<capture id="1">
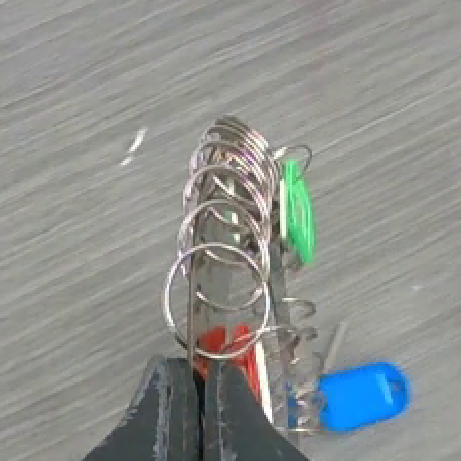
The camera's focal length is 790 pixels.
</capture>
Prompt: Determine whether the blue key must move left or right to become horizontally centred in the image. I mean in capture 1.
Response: left

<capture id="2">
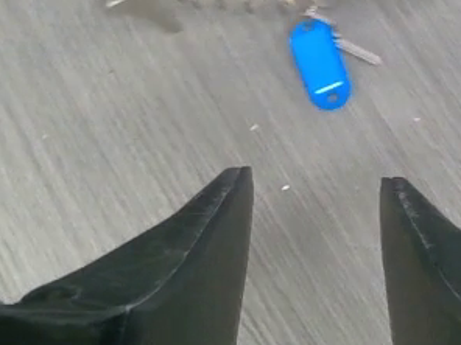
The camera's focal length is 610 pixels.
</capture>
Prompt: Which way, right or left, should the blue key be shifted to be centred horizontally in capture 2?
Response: left

